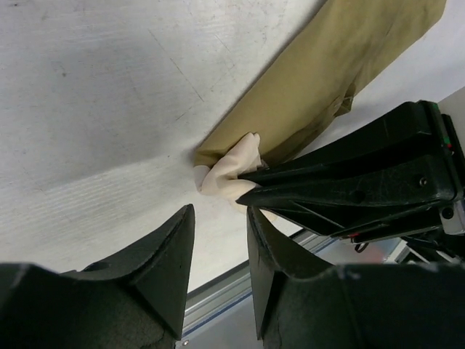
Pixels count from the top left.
Q: Is the tan cloth at x=354, y=38 sitting left or right of the fingertips?
(a) left
(b) right
A: b
Q: Quick one: depth of the tan cloth at x=354, y=38?
(a) 6.9 centimeters
(b) 19.1 centimeters
(c) 11.5 centimeters
A: b
